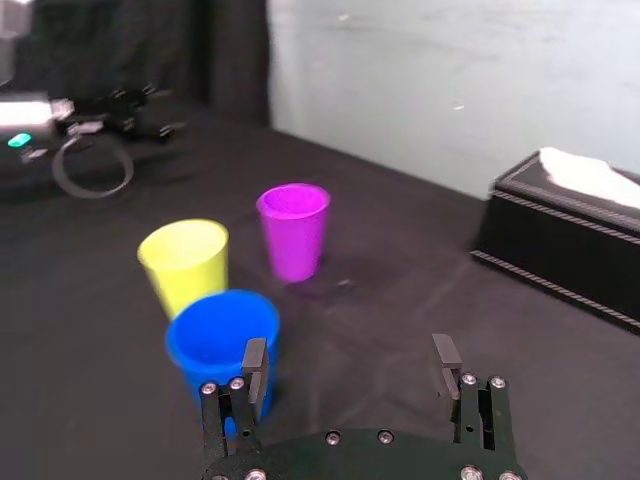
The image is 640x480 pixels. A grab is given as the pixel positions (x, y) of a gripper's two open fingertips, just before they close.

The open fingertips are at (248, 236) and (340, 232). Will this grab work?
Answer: Yes

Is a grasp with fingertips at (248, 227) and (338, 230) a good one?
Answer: Yes

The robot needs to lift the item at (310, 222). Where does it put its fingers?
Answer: [[251, 228], [336, 226]]

